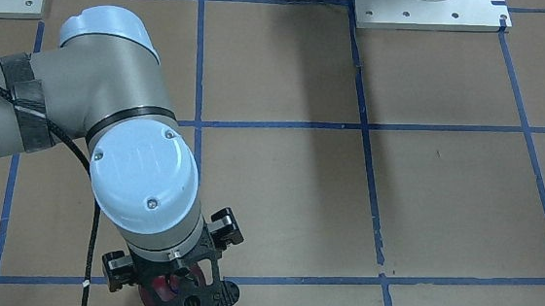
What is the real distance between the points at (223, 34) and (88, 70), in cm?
54.4
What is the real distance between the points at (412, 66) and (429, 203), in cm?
23.8
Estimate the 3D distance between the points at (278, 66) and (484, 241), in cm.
39.2
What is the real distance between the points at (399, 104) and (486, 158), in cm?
14.6
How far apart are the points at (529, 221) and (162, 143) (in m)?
0.618
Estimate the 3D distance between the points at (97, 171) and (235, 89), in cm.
53.8
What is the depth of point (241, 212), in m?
0.903
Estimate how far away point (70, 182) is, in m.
0.913
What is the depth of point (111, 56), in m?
0.538
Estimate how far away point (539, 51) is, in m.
1.072
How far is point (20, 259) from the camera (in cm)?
85.9
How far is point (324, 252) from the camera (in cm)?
87.9
